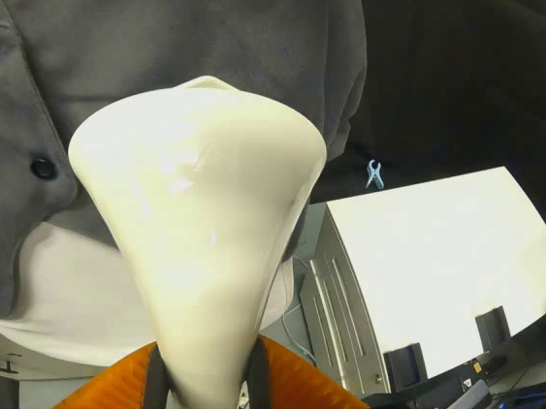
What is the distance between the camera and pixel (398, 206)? 23.9 in
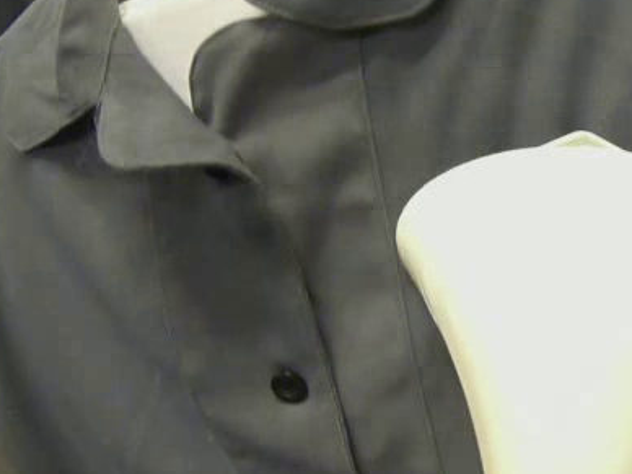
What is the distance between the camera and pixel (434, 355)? 7.5 in
